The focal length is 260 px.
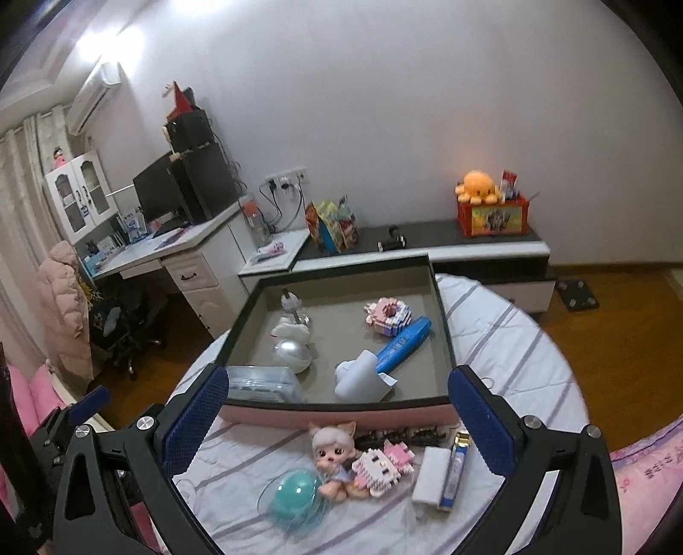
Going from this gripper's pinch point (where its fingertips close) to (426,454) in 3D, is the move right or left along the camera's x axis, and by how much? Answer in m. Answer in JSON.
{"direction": "right", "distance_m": 0.073}

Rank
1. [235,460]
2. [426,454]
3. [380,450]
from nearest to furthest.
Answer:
[426,454]
[380,450]
[235,460]

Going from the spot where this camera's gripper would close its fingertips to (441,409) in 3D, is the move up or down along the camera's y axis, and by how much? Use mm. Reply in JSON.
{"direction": "down", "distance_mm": 67}

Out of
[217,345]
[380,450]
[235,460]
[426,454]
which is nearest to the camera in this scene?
[426,454]

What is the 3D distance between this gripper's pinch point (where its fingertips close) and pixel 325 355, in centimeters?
21.7

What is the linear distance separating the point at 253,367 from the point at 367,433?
0.461ft

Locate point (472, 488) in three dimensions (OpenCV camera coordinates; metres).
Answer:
(0.121, 0.174, 0.162)

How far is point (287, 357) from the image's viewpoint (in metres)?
0.298

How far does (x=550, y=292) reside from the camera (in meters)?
0.921

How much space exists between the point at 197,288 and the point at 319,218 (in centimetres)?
68.9

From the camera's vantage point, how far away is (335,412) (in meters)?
0.224

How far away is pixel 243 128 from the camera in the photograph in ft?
3.764

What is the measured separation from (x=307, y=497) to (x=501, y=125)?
1431 millimetres

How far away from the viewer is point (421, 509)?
6.42 inches

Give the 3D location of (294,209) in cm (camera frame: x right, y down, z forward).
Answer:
(-23.3, -46.1, 139.7)

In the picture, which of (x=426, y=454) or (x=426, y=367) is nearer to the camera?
(x=426, y=454)

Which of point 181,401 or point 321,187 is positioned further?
point 321,187

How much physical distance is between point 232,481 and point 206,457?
5.2cm

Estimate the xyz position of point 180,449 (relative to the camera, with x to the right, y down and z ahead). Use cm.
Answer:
(-5.1, 5.1, 6.3)

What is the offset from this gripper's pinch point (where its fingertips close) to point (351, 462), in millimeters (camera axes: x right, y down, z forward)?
(12, 121, 78)

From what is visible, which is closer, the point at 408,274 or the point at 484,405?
the point at 484,405

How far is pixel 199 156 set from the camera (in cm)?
104.4

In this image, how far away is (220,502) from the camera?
0.197m

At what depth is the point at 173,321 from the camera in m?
1.937

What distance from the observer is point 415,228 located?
4.052ft

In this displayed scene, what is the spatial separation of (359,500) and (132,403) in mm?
1846

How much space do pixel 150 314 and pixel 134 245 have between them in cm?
64.4
